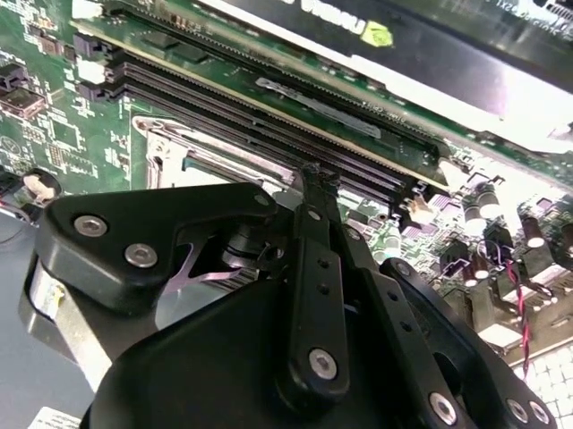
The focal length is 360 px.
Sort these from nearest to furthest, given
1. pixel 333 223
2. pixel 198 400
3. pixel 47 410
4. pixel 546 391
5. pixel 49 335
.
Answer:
pixel 198 400
pixel 49 335
pixel 333 223
pixel 546 391
pixel 47 410

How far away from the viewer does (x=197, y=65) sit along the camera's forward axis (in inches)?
4.64

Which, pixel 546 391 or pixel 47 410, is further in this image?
pixel 47 410

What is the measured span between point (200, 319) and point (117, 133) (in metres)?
0.147

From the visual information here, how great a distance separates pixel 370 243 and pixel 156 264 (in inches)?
5.38

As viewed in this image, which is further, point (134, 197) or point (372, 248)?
point (372, 248)

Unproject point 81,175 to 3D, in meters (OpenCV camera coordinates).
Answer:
(-0.123, -0.022, 0.213)

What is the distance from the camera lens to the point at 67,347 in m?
0.078

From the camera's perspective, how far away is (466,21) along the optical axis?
0.106m

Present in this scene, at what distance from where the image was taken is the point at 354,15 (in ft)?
0.188

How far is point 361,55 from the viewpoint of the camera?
0.200 feet

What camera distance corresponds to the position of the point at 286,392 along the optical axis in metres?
0.060

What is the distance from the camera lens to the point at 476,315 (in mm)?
177

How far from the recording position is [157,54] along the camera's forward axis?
0.372 ft

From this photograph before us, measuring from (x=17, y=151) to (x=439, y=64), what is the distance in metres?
0.244

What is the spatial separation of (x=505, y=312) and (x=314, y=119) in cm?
13.2

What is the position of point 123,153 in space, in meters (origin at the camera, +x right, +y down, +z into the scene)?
(-0.087, -0.032, 0.190)

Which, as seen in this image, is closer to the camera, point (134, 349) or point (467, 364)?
point (134, 349)

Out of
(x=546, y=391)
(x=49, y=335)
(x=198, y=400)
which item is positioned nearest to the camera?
(x=198, y=400)

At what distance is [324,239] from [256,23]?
0.205ft

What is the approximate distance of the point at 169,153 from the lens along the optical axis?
173mm

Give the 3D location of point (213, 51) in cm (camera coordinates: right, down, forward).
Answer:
(-2.7, -6.1, 13.4)
